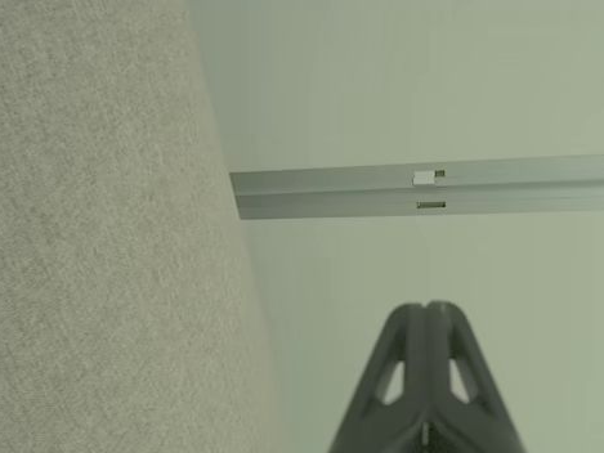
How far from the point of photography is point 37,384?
0.218 meters

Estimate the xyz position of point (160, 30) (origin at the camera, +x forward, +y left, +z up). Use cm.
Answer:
(33.1, 6.7, 9.4)

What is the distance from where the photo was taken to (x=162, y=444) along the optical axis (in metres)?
0.294

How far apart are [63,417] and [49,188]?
3.13 inches

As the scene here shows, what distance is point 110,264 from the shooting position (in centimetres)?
26.7

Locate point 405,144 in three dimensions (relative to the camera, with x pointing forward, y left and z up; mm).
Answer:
(711, -117, 90)

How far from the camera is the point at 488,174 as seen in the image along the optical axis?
27.82 inches

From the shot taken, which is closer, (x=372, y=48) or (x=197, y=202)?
(x=197, y=202)

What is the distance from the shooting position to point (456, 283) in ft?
2.542

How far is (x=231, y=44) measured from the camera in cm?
70.3

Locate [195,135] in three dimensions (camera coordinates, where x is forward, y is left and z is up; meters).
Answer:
(0.366, 0.056, 0.048)

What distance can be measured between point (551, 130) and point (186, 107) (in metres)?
0.458

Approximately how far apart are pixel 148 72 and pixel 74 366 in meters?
0.144

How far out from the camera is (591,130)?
66.1 centimetres

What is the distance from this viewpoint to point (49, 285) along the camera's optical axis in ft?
0.753

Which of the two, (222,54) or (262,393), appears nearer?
(262,393)

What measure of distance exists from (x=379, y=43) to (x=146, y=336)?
47.4 cm

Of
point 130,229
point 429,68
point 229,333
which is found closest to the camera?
point 130,229

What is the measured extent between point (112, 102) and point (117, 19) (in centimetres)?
3.8

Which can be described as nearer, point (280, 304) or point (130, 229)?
point (130, 229)

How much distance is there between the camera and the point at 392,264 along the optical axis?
77.2 centimetres

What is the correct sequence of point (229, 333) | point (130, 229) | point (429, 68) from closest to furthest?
point (130, 229), point (229, 333), point (429, 68)
